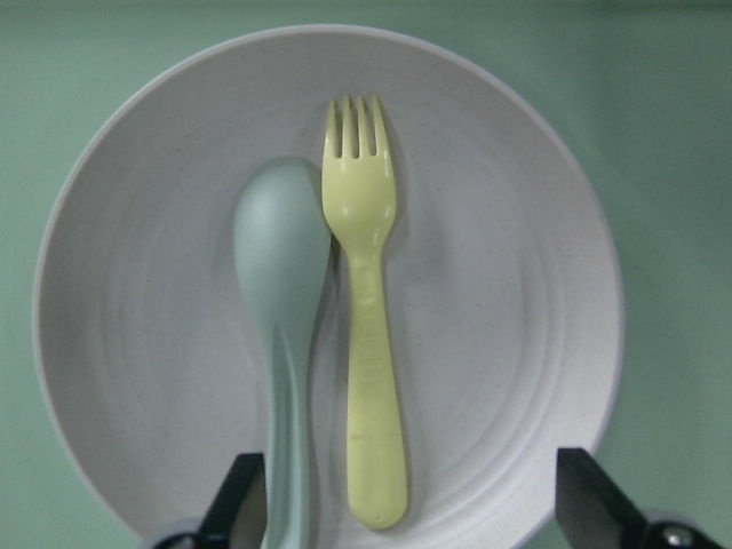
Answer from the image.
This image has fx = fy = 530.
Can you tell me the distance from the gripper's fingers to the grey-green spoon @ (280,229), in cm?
9.1 cm.
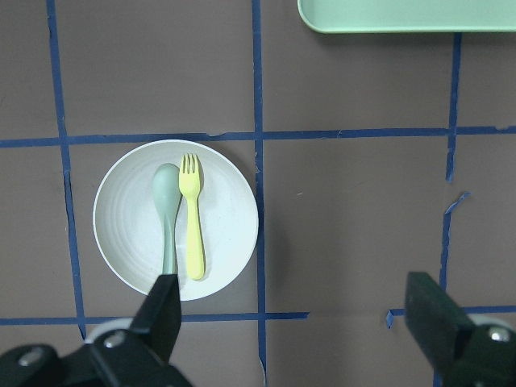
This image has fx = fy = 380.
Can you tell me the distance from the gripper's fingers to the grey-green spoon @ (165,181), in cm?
32.6 cm.
